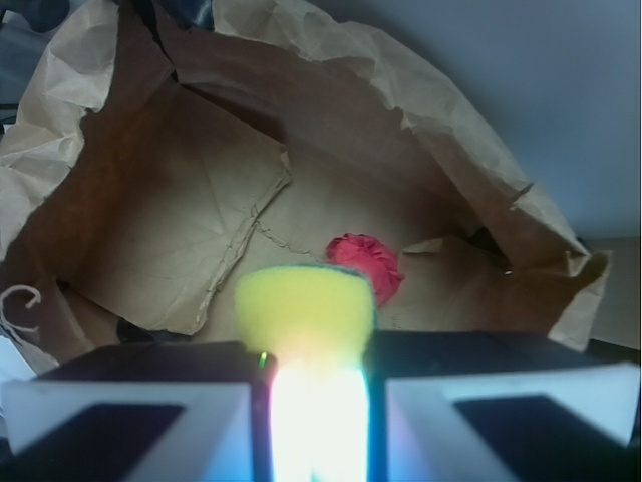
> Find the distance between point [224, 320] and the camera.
roughly 220 millimeters
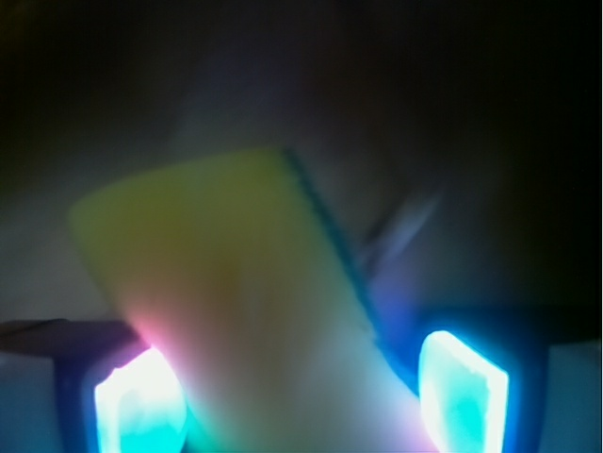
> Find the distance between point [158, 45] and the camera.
roughly 80 millimeters
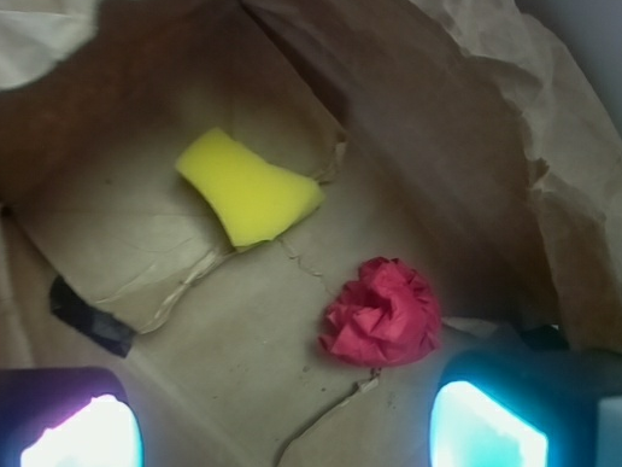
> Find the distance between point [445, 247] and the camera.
roughly 226 millimeters
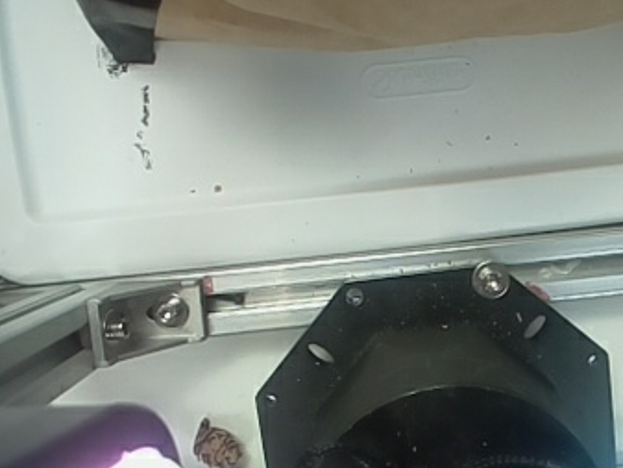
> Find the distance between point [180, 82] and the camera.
roughly 256 millimeters
